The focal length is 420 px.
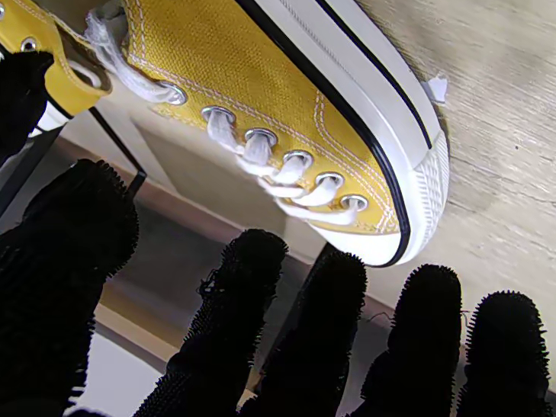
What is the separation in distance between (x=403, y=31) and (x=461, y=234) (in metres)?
0.15

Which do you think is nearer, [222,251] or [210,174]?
[210,174]

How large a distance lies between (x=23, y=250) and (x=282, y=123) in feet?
0.32

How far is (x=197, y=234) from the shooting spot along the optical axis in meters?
0.57

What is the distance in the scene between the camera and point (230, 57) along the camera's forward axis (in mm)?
124

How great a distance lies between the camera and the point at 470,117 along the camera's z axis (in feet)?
0.55

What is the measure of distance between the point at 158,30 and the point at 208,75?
20mm

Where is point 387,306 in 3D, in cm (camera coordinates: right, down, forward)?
(13.6, 12.3, 53.1)

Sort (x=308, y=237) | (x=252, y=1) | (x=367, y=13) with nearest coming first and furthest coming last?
(x=252, y=1) → (x=367, y=13) → (x=308, y=237)

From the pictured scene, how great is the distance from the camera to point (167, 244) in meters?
0.57

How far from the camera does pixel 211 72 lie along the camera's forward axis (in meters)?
0.12

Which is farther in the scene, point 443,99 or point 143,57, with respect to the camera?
point 443,99

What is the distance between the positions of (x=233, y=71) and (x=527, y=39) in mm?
86

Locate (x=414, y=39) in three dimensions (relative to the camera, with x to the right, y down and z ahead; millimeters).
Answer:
(46, -57, 144)

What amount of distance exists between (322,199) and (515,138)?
0.249 feet

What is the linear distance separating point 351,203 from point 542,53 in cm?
8.1

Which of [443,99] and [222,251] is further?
[222,251]

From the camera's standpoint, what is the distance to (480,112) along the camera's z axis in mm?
161

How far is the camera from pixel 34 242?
66 mm

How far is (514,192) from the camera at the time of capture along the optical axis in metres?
0.20

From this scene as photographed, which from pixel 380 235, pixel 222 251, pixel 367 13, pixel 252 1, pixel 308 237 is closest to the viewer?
pixel 252 1

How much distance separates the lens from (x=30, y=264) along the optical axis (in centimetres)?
6.4

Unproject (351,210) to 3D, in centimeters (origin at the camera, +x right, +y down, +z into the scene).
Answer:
(3.1, 0.1, 18.0)
